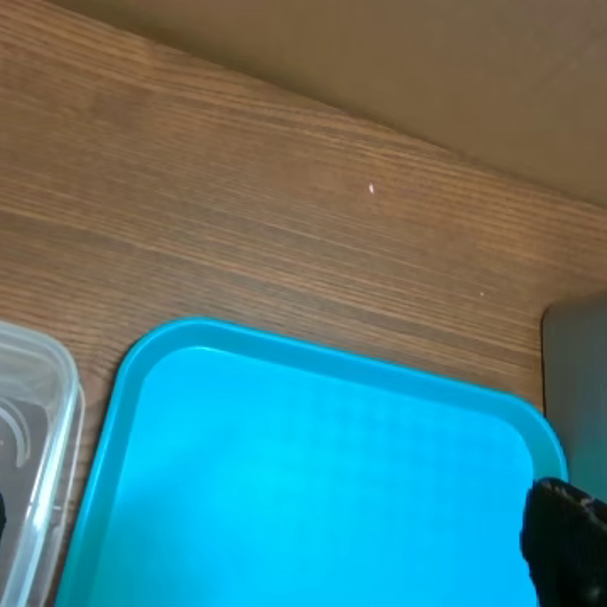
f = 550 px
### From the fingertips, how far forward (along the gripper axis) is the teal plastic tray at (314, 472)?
18.3 centimetres.

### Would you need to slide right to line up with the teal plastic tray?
Yes.

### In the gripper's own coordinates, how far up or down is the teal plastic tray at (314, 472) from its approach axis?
Down by 16.5 centimetres.

